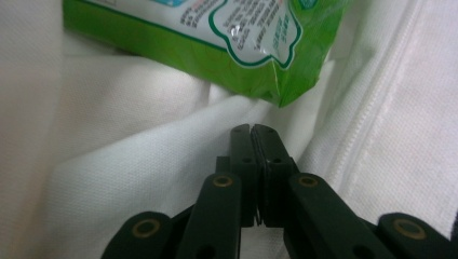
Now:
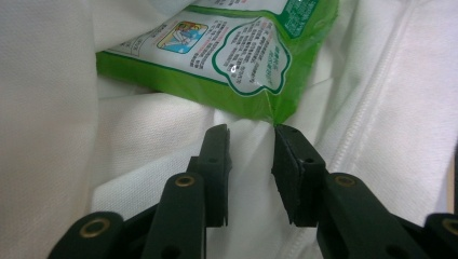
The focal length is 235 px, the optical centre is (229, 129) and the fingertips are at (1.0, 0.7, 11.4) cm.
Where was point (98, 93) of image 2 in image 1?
[62, 45]
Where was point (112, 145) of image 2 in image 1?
[80, 114]
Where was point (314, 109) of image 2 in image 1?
[318, 90]
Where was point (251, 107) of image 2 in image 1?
[251, 81]
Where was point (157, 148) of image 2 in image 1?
[137, 122]
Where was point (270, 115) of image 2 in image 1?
[276, 92]
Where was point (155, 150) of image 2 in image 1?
[134, 125]
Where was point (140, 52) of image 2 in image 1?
[118, 0]
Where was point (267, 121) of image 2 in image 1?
[269, 100]
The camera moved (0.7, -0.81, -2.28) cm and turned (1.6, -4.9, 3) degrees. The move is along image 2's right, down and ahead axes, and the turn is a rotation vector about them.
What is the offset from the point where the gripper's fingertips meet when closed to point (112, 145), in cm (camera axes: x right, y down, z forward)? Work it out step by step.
Same point in image 1: (80, 114)
Lens distortion: small
With the camera's turn undone = (80, 114) rotated by (-1.6, 4.9, -3) degrees = (107, 128)
Disparity in y = 128 − 145 = -17 px
Pixels from centre = 128 − 129 = -1 px
Depth = (focal length × move down − pixels from centre × move ahead) ÷ disparity = (235 × (-0.81) − (-1) × (-2.28)) ÷ (-17) = (-190.35 − 2.28) ÷ (-17) = -192.63 ÷ (-17) = 11.3 cm
Right of the camera = (x − centre x) × depth ÷ focal length = (112 − 229) × 11.3 ÷ 235 = -5.6 cm
Down from the camera = (y − centre y) × depth ÷ focal length = (145 − 129) × 11.3 ÷ 235 = 0.8 cm
From the fingertips = (right, down, depth) − fingertips = (-5.6, 0.8, 11.3) − (1.0, 0.7, 11.4) = (-6.6, 0.1, -0.1) cm
Between the fingers? no
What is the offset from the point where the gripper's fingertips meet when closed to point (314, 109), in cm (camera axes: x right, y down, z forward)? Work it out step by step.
Same point in image 1: (318, 90)
Lens distortion: small
With the camera's turn undone = (318, 90) rotated by (-1.6, 4.9, -3) degrees = (339, 90)
Disparity in x = 339 − 314 = 25 px
Pixels from centre = 339 − 229 = 110 px
Depth = (focal length × move right − pixels from centre × move ahead) ÷ disparity = (235 × 0.7 − 110 × (-2.28)) ÷ 25 = (164.5 − (-250.8)) ÷ 25 = 415.3 ÷ 25 = 16.6 cm
Right of the camera = (x − centre x) × depth ÷ focal length = (314 − 229) × 16.6 ÷ 235 = 6.0 cm
Down from the camera = (y − centre y) × depth ÷ focal length = (109 − 129) × 16.6 ÷ 235 = -1.4 cm
From the fingertips = (right, down, depth) − fingertips = (6.0, -1.4, 16.6) − (1.0, 0.7, 11.4) = (5.0, -2.1, 5.2) cm
Between the fingers? no
